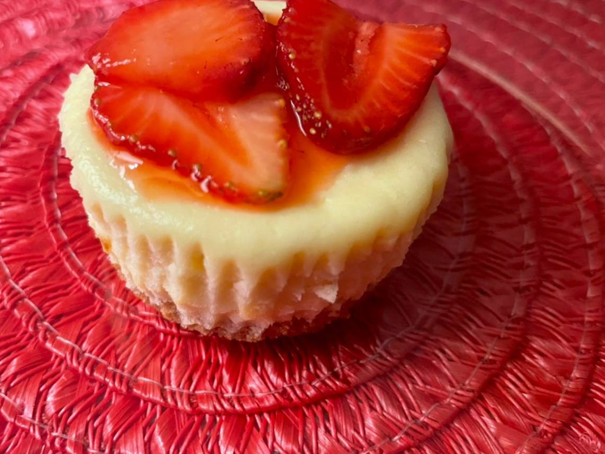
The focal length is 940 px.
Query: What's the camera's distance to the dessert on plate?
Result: Approximately 6.4 in
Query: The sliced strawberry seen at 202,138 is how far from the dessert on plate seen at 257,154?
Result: Approximately 0.4 in
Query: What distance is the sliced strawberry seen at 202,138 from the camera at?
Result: Approximately 6.4 in
